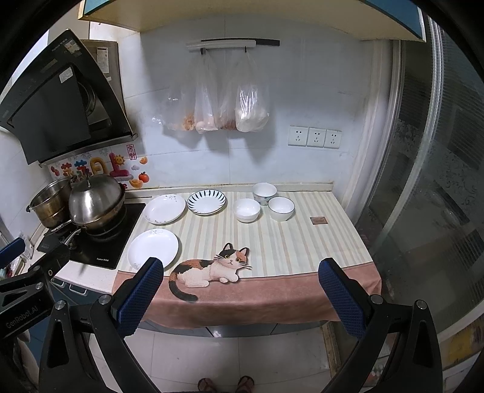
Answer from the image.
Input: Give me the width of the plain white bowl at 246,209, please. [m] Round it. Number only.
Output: 0.11
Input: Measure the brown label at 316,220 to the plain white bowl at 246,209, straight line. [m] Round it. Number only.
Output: 0.31
